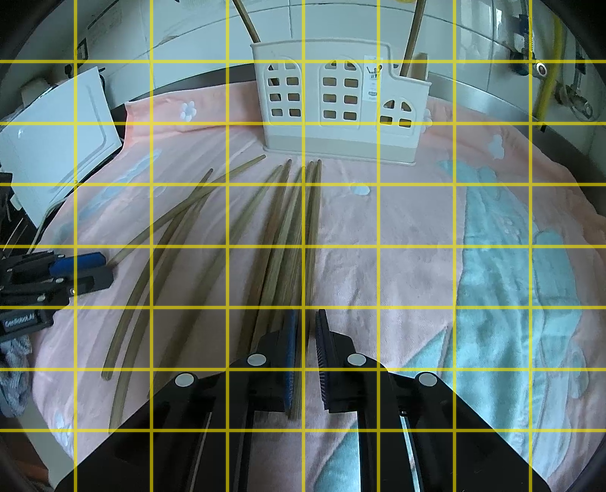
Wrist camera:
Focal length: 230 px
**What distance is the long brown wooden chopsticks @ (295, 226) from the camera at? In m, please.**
Approximately 0.177 m.

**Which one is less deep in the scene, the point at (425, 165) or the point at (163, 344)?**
The point at (163, 344).

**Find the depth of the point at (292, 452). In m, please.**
Approximately 0.082 m.

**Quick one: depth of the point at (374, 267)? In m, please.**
Approximately 0.150 m.

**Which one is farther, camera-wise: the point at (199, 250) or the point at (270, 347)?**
The point at (199, 250).

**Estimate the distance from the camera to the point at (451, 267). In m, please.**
Approximately 0.146 m.

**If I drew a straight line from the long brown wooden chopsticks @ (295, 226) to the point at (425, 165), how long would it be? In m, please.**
Approximately 0.196 m.

